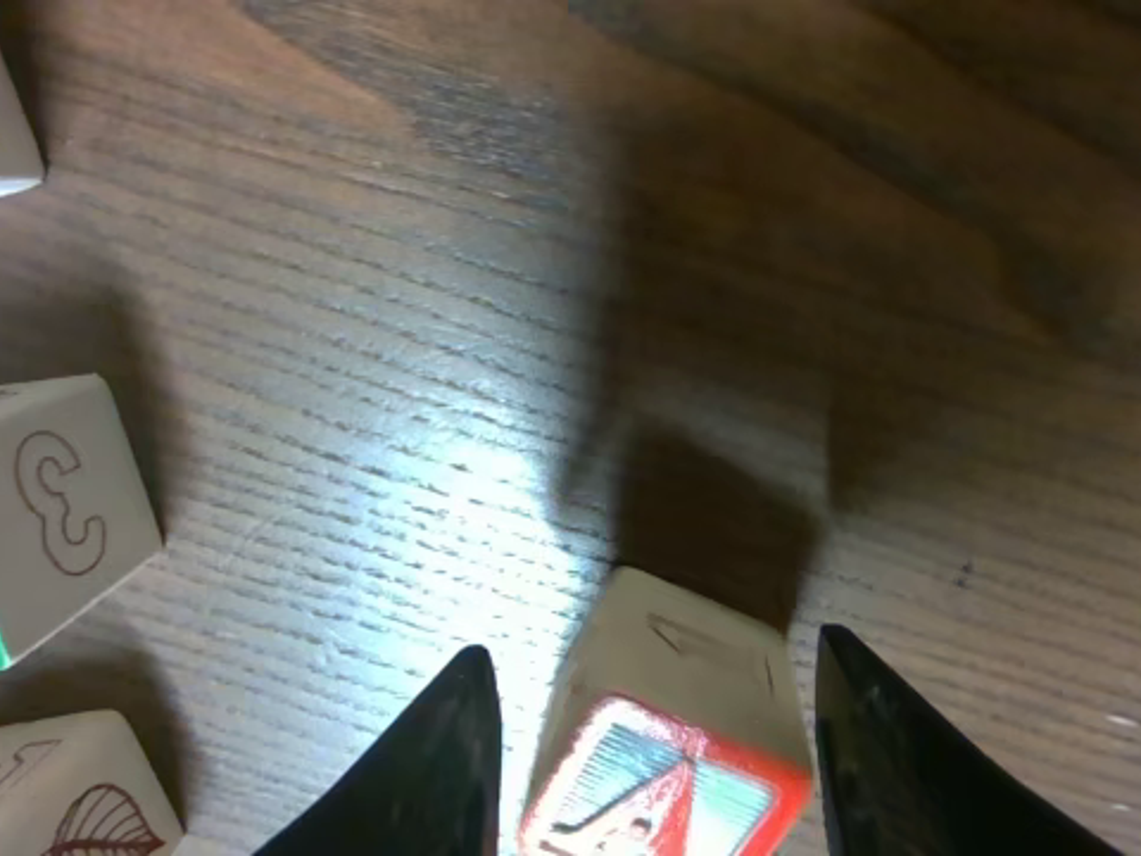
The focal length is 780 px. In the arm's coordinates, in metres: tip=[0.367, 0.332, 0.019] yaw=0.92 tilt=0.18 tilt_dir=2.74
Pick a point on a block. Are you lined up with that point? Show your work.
Block: pixel (17, 514)
Spot straight below the gripper: (635, 708)
Offset right in the image ≈ -0.077 m
Offset up in the image ≈ 0.022 m
Image right, in the arm's axes = (cos(yaw), sin(yaw)) = (cos(0.92), sin(0.92)) = (0.606, 0.796)
Image up, in the arm's axes = (-sin(yaw), cos(yaw)) = (-0.796, 0.606)
Move = offset right × image right + offset up × image up = -0.077 × (0.606, 0.796) + 0.022 × (-0.796, 0.606) = (-0.064, -0.048) m
New position = tip + move = (0.367, 0.332) + (-0.064, -0.048) = (0.303, 0.284) m
Length of the move = √((-0.064)² + (-0.048)²) = 0.080 m
Lined up (within 0.02 m)? 0.080 ≥ 0.02, so no
